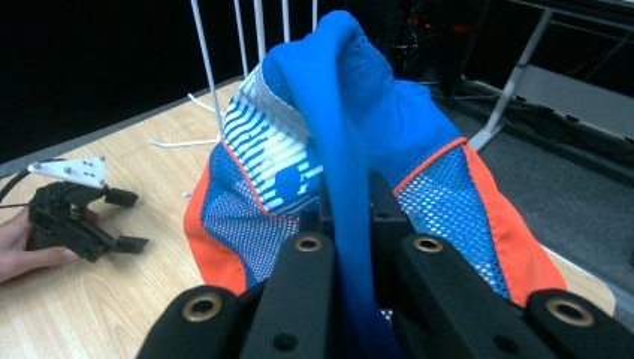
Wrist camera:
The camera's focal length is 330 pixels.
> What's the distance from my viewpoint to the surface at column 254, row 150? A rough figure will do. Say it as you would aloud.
Fourteen centimetres.
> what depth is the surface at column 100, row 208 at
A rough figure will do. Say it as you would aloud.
Fifty centimetres.
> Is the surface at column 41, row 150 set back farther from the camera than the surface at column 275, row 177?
Yes.
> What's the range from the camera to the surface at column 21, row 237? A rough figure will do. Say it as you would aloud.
Thirty-eight centimetres.
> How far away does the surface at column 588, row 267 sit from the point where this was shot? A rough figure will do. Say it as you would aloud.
One hundred fifteen centimetres.
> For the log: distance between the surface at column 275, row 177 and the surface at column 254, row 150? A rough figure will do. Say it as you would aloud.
Two centimetres.
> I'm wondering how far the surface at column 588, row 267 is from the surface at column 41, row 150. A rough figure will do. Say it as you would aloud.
Two hundred nineteen centimetres.
